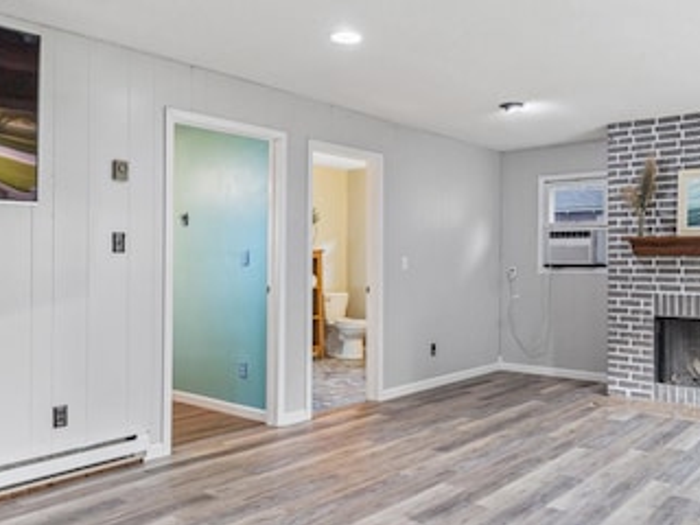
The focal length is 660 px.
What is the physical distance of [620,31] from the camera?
131 inches

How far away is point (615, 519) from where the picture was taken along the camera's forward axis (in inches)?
117

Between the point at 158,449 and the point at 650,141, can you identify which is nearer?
the point at 158,449

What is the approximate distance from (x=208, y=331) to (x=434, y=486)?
2685 mm

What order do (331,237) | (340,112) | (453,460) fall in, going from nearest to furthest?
1. (453,460)
2. (340,112)
3. (331,237)

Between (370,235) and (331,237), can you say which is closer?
(370,235)

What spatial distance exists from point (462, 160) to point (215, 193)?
2487mm

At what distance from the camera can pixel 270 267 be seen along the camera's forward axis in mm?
4869

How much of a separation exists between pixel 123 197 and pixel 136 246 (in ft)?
0.95

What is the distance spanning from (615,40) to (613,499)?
2425mm

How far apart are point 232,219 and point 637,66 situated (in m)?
3.16

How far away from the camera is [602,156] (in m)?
6.29

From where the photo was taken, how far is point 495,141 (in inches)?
255

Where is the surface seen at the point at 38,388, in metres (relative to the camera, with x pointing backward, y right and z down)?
(-3.73, -1.59, 0.65)

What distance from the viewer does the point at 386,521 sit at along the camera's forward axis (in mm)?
3054

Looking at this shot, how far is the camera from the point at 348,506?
128 inches

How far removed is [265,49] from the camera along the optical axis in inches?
154

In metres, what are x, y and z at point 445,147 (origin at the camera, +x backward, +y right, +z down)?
(-6.32, 0.94, -1.12)

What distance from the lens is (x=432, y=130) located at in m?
6.07

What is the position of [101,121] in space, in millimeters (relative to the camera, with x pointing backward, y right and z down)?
(-3938, -1375, -803)

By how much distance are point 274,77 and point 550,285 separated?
3.67 m

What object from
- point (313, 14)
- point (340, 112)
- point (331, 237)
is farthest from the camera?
point (331, 237)

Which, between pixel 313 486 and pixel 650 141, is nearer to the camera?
pixel 313 486
